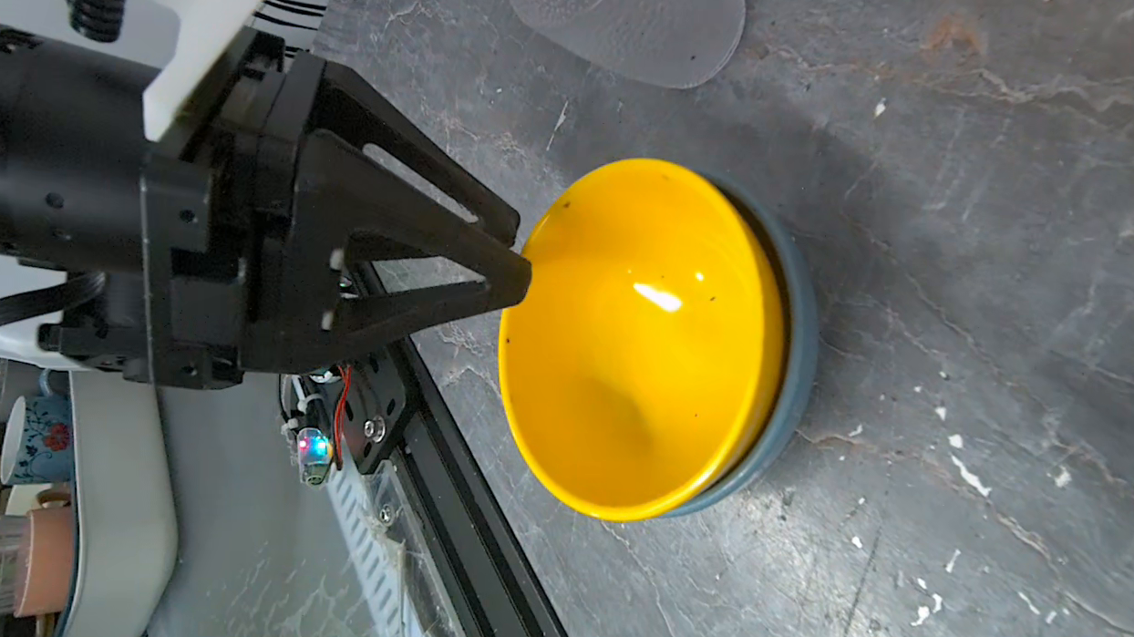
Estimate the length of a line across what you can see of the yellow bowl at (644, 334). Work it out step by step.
Physical size: about 10.7 cm
Edge pixels: (588, 514), (698, 176)
Size in pixels = sqrt((698 - 588)^2 + (514 - 176)^2) = 355 px
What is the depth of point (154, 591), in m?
0.601
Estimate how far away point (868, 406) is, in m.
0.209
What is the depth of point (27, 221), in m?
0.151
